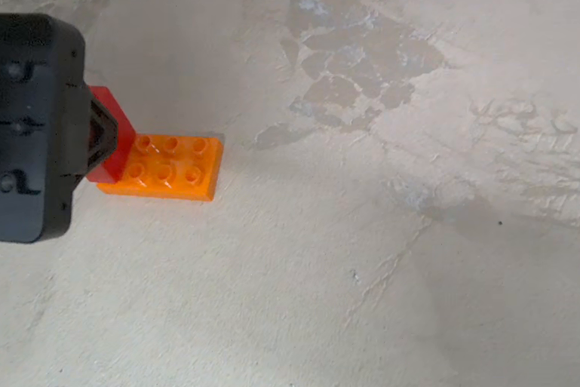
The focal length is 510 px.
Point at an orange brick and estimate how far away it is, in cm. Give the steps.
Location: (172, 169)
Edges: (157, 197), (162, 135)
Apparent span = sqrt((162 - 157)^2 + (197 - 135)^2) = 62 px
Real span ≈ 3.2 cm
Depth = focal length * real span / apparent span = 510 * 3.2 / 62 = 26.3 cm
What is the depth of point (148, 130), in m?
0.300
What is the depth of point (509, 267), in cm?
23.9
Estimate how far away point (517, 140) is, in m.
0.267
